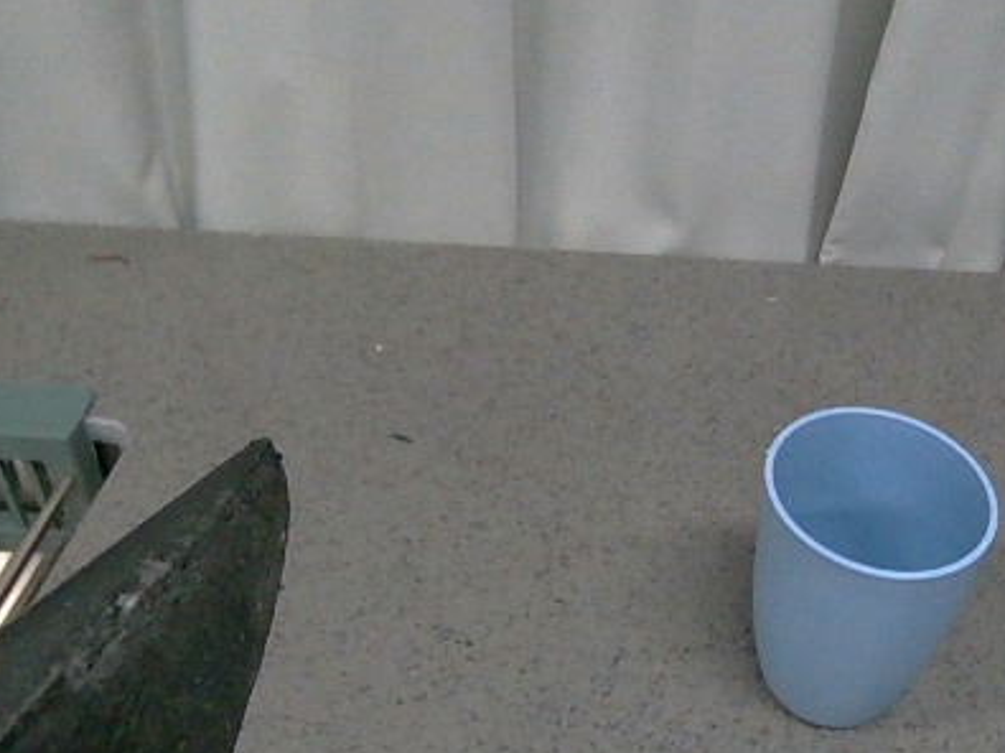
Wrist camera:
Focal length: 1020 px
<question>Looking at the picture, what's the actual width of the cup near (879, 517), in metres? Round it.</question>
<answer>roughly 0.07 metres</answer>
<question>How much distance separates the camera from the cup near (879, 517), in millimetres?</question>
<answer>roughly 398 millimetres</answer>
